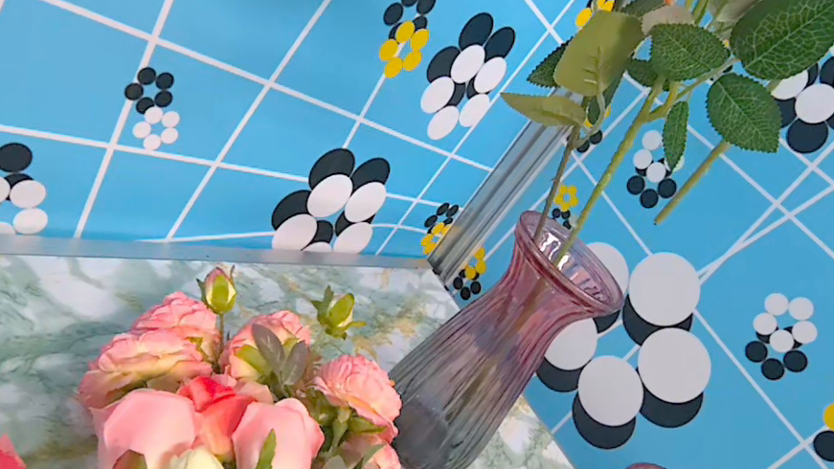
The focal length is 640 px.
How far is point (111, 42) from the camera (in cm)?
46.4
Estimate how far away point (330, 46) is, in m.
0.575
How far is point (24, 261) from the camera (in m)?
0.484
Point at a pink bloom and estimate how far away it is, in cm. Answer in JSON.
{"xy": [287, 423], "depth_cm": 38.9}
